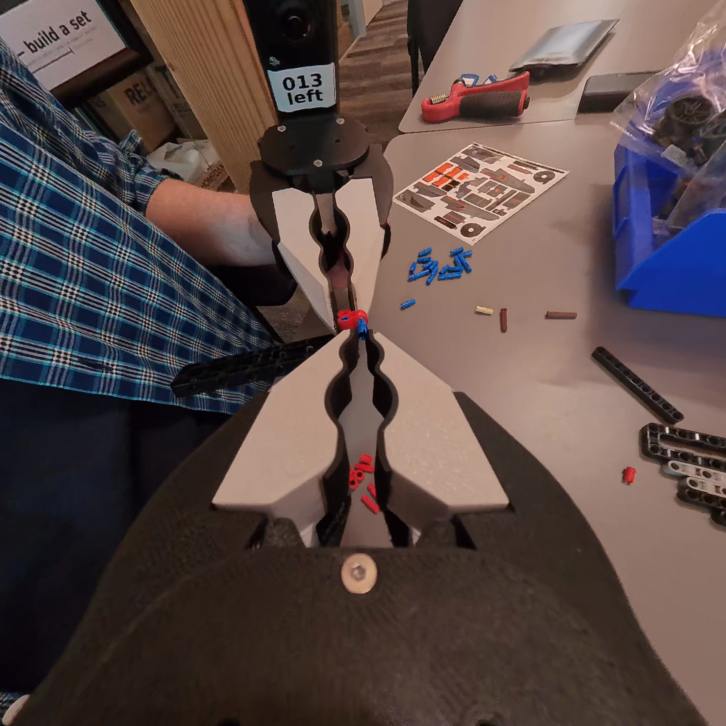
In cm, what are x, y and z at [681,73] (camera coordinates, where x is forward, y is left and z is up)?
(23.3, -24.3, 22.2)

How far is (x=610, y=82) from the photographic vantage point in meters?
0.41

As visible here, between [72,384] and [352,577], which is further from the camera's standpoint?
[72,384]

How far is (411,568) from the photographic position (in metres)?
0.05

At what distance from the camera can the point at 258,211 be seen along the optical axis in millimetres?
187

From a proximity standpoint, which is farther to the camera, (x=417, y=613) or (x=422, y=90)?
(x=422, y=90)

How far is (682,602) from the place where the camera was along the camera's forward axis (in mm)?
174

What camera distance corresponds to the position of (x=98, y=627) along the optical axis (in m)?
0.05

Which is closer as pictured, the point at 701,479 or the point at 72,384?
the point at 72,384

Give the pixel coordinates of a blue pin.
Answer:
(361, 328)

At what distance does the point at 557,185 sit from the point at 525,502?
0.43m

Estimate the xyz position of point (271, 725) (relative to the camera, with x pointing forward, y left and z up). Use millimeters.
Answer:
(36, 11, -43)

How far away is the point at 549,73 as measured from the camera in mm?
507

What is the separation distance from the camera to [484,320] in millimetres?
296

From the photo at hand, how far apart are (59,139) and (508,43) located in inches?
30.63

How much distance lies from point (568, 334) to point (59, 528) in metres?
0.38

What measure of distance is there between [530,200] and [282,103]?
30.1 cm

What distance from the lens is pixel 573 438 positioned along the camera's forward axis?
228mm
